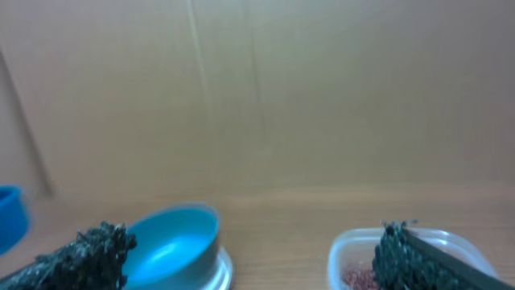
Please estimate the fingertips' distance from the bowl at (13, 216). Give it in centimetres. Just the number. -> 27.0
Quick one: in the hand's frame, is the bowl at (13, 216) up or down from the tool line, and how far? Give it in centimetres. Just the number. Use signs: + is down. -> 9.0
